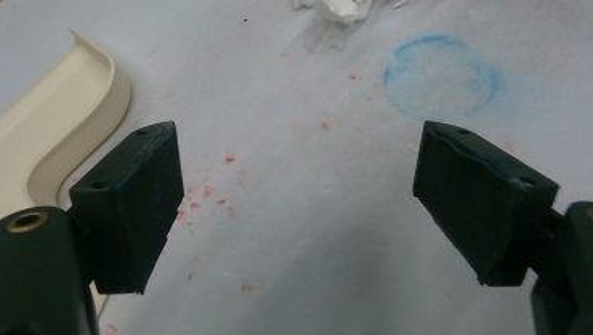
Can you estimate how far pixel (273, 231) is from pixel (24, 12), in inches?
12.7 in
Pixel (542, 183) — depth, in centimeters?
7.2 cm
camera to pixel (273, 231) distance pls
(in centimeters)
13.5 cm
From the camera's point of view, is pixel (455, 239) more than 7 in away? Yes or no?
No
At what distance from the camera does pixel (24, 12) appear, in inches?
11.5 in
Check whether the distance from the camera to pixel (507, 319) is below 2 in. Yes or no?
No
